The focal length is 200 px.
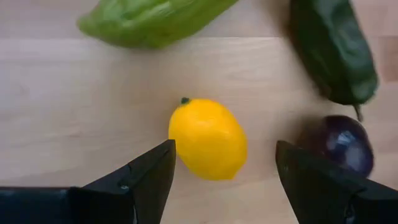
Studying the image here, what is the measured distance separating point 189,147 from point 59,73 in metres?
0.102

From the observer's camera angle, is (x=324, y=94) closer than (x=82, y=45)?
No

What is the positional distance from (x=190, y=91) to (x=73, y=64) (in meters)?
0.085

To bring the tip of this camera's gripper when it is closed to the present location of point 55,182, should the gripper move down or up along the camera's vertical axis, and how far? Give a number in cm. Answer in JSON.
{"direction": "down", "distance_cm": 3.4}

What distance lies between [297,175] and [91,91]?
0.460ft

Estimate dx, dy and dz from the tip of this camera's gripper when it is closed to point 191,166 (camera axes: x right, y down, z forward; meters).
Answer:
(-0.016, 0.017, 0.028)

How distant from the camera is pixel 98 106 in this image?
0.488ft

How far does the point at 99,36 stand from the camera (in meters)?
0.111

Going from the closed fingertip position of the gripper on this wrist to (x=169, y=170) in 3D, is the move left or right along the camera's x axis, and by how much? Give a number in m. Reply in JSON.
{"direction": "left", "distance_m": 0.024}

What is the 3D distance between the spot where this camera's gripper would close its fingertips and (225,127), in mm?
28

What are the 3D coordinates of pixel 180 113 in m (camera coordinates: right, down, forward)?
(-0.014, 0.000, 0.138)

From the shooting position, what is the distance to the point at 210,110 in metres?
0.136

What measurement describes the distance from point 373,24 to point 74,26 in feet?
0.866

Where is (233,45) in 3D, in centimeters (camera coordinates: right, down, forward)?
(2.7, -5.6, 16.4)

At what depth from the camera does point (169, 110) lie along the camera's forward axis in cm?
16.4

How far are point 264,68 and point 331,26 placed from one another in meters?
0.056

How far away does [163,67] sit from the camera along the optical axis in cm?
15.3

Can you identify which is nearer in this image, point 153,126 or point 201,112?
point 201,112

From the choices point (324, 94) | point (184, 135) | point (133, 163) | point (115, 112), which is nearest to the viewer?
point (133, 163)

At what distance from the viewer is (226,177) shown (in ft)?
0.470

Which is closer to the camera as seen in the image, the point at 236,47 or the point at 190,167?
the point at 190,167

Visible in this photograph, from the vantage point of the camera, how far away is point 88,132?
0.152 m

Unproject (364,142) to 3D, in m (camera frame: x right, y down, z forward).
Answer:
(0.136, 0.024, 0.166)

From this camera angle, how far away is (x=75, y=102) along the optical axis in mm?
144

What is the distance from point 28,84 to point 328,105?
0.853 feet

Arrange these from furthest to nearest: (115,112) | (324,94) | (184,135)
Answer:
1. (324,94)
2. (115,112)
3. (184,135)

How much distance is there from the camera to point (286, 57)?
18.0 centimetres
